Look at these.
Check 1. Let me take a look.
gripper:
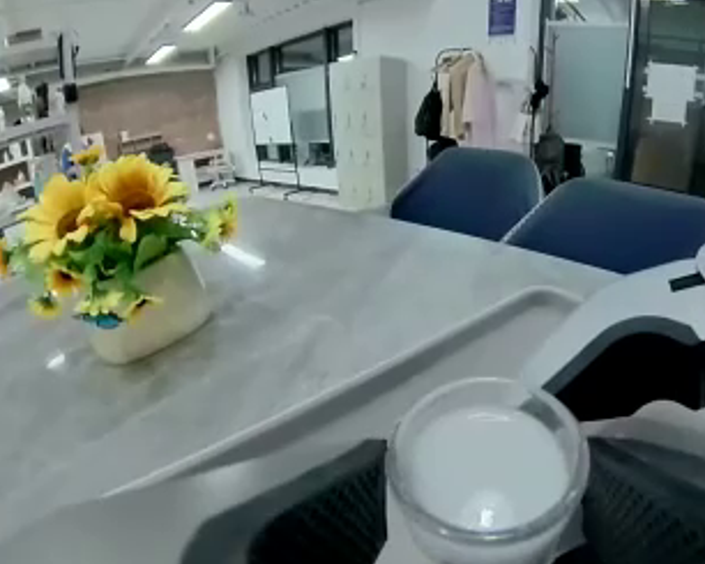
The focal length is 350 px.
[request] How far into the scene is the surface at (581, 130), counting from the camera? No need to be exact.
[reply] 2.8 m.
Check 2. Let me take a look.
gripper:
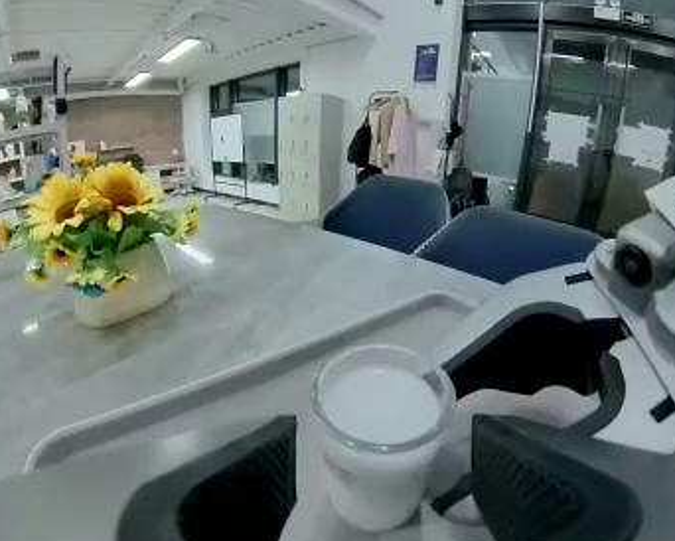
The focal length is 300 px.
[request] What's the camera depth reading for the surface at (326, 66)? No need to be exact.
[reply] 3.9 m.
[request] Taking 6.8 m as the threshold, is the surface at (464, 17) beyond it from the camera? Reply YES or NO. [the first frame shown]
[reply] NO.
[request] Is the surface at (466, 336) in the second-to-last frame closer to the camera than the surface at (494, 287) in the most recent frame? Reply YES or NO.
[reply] YES.
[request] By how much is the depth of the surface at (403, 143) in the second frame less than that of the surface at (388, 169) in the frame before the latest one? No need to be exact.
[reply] 0.9 m.
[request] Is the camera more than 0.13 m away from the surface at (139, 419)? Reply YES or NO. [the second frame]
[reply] YES.
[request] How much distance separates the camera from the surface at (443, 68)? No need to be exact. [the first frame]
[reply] 3.0 m.
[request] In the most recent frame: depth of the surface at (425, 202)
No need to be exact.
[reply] 0.8 m.
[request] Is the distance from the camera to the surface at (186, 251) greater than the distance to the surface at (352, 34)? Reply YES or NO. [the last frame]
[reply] NO.
